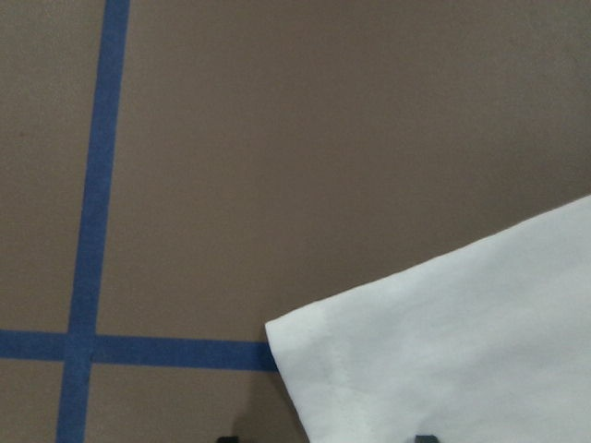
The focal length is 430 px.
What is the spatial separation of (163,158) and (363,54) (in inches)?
3.43

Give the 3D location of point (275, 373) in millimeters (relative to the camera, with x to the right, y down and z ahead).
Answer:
(-7, 53, 151)

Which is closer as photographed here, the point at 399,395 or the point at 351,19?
the point at 399,395

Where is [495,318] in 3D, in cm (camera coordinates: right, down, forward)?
(7.1, 3.4, 15.3)

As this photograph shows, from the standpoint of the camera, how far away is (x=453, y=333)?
152mm

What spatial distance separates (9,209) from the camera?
159 millimetres

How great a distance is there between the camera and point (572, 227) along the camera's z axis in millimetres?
158

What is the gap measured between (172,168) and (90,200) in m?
0.033

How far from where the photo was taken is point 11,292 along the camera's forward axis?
0.508ft

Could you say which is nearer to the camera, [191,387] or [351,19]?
[191,387]

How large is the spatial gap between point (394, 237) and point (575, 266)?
66mm

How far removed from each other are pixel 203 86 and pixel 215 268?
71mm

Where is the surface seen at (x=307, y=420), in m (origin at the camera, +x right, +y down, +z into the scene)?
(0.004, 0.067, 0.147)

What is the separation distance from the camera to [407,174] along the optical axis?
161 millimetres

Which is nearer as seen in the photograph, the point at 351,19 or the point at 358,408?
the point at 358,408

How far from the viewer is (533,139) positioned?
0.164m

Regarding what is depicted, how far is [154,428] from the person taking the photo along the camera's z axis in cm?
14.8

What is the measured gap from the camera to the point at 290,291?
15.5cm

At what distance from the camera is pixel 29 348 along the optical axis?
0.499 feet

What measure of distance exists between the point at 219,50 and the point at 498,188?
0.120 meters

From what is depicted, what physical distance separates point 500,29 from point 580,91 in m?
0.039
